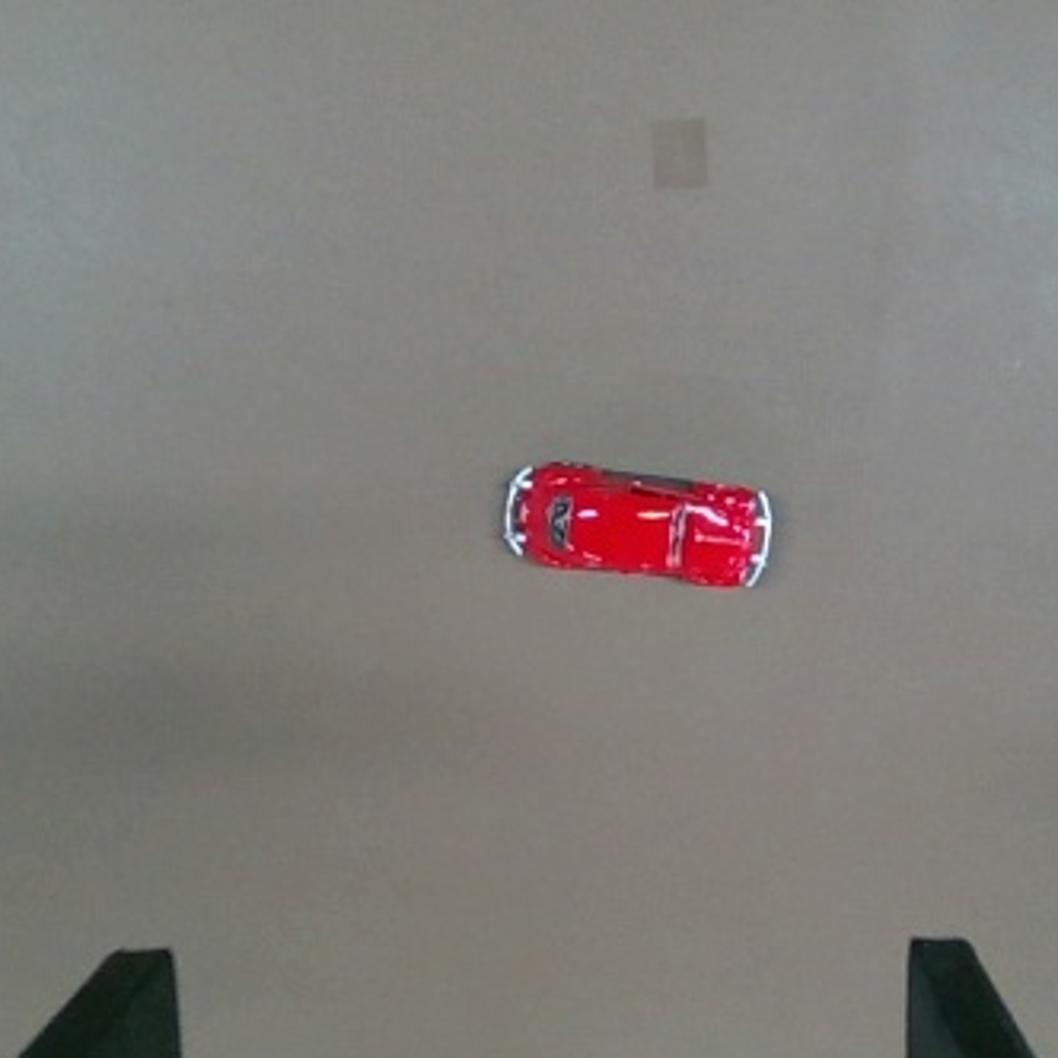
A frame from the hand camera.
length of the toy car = 5 inches
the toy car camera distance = 21 inches
